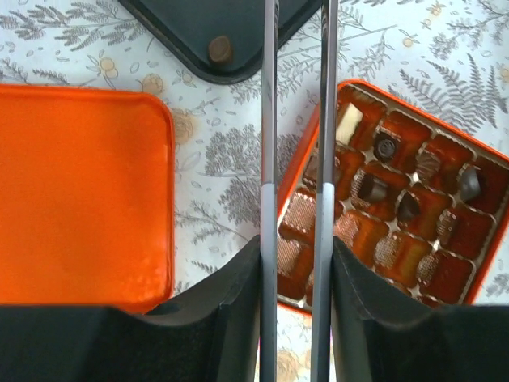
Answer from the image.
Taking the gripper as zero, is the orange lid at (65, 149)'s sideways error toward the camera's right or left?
Left

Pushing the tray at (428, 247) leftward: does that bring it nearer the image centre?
Yes

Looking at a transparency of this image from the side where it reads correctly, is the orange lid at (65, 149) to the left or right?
Left

